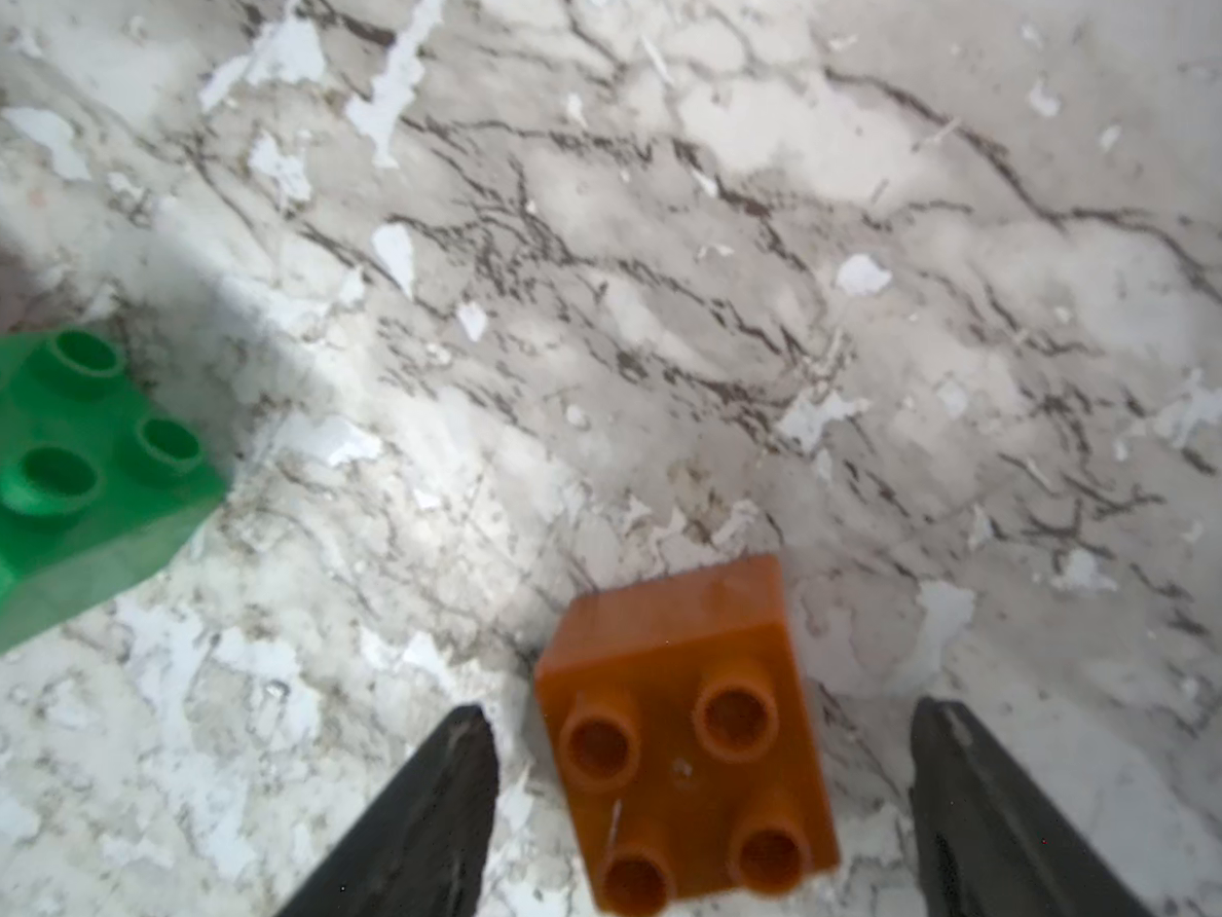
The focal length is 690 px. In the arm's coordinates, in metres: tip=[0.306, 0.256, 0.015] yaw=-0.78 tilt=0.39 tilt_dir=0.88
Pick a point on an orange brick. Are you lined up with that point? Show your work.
Orange brick: at (683, 736)
Going straight down, the gripper lands at: (692, 750)
Offset right in the image ~ -0.001 m
Offset up in the image ~ 0.009 m
Image right, in the arm's axes = (cos(yaw), sin(yaw)) = (cos(-0.78), sin(-0.78)) = (0.711, -0.703)
Image up, in the arm's axes = (-sin(yaw), cos(yaw)) = (0.703, 0.711)
Move = offset right * image right + offset up * image up = -0.001 * (0.711, -0.703) + 0.009 * (0.703, 0.711) = (0.006, 0.007) m
New position = tip + move = (0.306, 0.256) + (0.006, 0.007) = (0.312, 0.263) m
Distance to move = sqrt(0.006**2 + 0.007**2) = 0.009 m
Lined up (within 0.02 m)? 0.009 < 0.02, so yes
